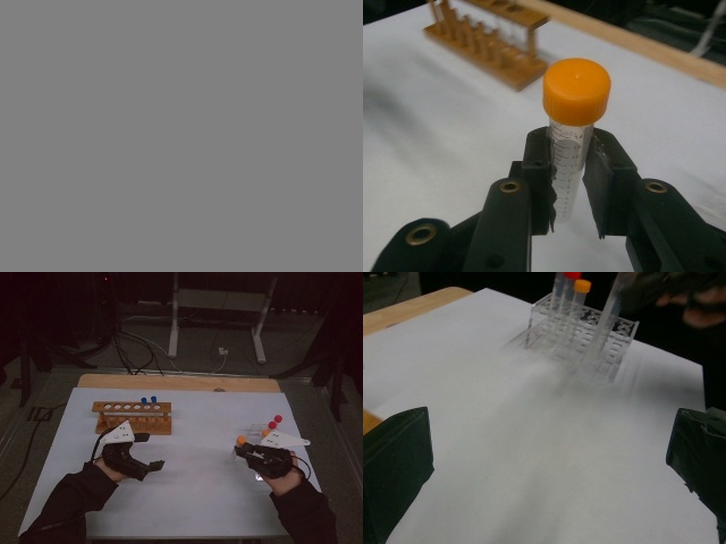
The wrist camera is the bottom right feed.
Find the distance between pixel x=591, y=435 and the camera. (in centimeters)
29.9 centimeters
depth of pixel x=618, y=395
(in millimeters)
371 millimeters
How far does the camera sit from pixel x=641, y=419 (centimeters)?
34.0 centimeters
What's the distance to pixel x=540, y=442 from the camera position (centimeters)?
27.5 centimeters
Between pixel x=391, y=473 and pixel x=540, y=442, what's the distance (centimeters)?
21.5 centimeters
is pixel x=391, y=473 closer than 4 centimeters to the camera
no
